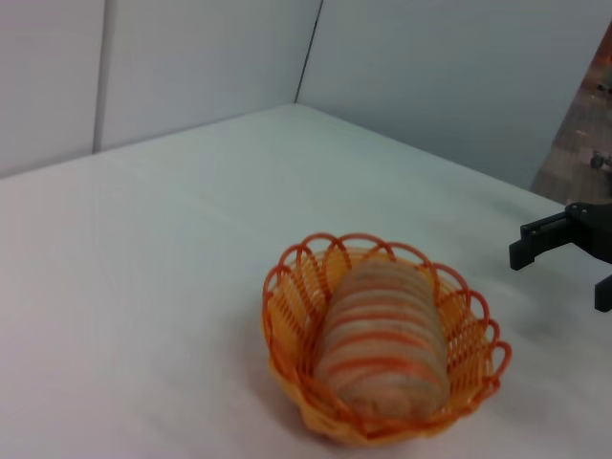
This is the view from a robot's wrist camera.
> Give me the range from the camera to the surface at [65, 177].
47.1 cm
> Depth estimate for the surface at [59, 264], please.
36.8 cm
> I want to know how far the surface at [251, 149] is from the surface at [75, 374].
38.7 cm
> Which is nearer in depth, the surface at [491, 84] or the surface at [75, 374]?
the surface at [75, 374]
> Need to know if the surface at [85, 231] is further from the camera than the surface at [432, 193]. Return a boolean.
false
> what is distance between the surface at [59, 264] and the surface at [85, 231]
4.5 cm
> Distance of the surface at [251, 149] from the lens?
63.9 cm
